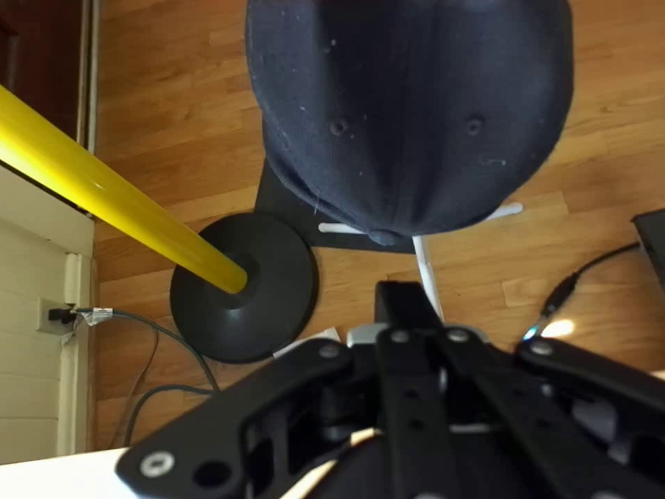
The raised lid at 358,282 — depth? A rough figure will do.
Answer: I can't spot any raised lid.
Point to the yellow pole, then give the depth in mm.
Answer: 139,222, 728 mm
